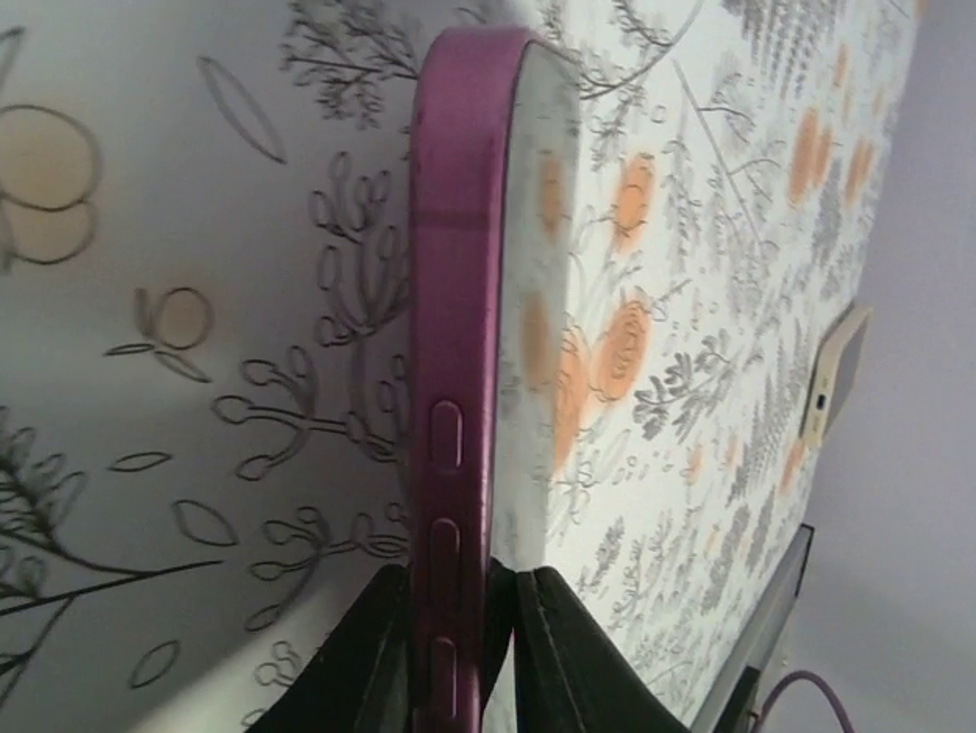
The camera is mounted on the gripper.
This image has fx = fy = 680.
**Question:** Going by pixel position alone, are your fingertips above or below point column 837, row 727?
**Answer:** above

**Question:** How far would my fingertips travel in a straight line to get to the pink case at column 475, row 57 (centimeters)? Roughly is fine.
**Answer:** 7 cm

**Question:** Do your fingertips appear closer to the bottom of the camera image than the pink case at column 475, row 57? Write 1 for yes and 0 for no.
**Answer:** 1

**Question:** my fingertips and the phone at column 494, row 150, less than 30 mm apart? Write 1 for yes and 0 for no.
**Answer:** 0

